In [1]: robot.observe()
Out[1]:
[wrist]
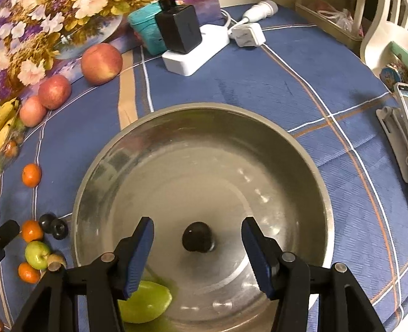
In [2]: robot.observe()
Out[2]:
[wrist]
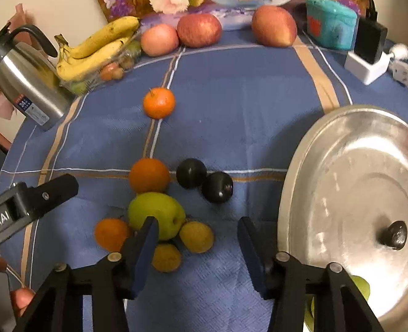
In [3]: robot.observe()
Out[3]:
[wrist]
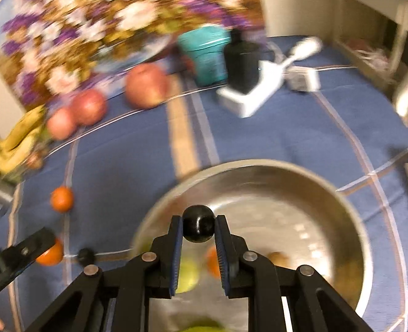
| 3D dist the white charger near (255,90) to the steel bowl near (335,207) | 17.0 centimeters |
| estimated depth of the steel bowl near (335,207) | 13.6 centimeters |
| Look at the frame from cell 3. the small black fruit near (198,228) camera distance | 10.9 centimeters |
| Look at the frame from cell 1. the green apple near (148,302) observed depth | 11.3 centimeters |
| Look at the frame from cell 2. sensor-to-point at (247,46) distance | 25.6 centimeters |
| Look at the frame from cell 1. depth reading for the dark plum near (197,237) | 13.8 centimeters |
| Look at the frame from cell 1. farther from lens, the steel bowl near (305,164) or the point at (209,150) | the point at (209,150) |
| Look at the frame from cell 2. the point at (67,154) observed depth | 24.4 centimeters |
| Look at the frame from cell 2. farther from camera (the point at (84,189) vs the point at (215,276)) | the point at (84,189) |
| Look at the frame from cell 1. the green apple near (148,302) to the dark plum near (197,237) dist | 6.8 centimeters |
